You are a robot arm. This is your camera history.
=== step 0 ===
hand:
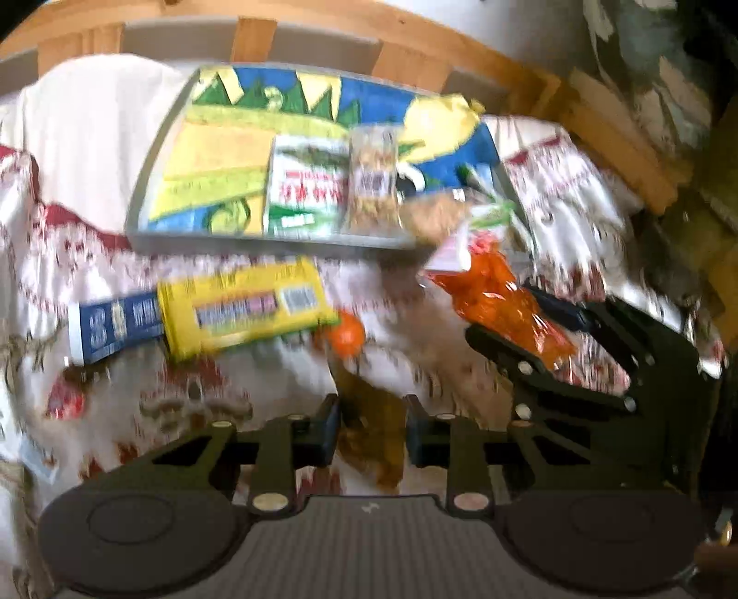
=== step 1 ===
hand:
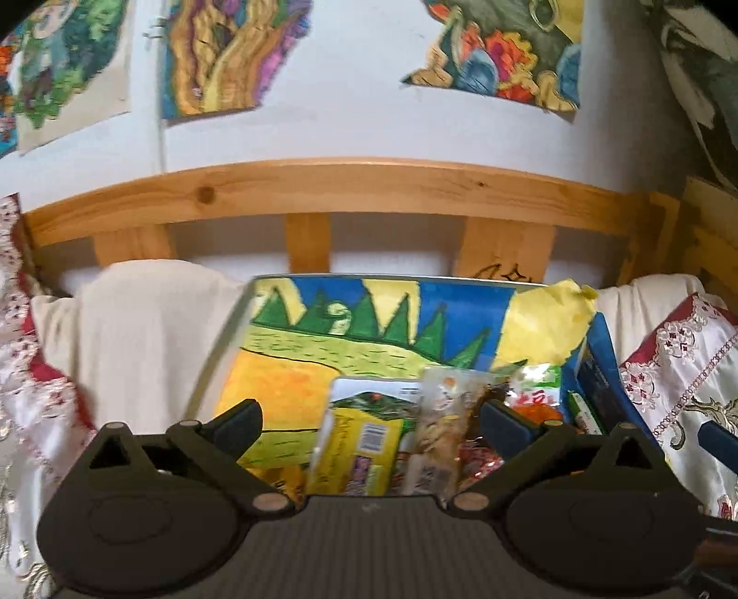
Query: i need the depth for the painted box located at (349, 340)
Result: 12.5 in
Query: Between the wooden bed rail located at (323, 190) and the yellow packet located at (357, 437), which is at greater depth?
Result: the wooden bed rail
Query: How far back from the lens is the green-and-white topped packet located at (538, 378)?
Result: 10.1 in
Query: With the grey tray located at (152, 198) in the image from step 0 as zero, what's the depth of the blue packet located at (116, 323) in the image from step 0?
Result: -2.5 in
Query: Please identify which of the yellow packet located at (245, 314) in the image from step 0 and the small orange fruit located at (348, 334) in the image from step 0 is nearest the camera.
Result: the yellow packet
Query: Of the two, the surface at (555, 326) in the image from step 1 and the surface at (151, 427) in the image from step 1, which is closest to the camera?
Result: the surface at (151, 427) in the image from step 1
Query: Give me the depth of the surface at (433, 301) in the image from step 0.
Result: 10.9 in
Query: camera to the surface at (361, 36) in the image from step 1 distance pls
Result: 11.0 in
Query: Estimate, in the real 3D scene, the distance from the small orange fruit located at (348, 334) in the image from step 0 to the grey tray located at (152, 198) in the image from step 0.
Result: 7.8 in
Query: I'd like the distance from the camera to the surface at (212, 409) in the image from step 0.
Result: 7.0 in
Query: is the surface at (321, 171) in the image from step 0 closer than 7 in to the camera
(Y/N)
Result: N
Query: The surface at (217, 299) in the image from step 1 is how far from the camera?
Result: 13.0 in
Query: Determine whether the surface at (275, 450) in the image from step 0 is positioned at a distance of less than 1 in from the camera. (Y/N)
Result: N
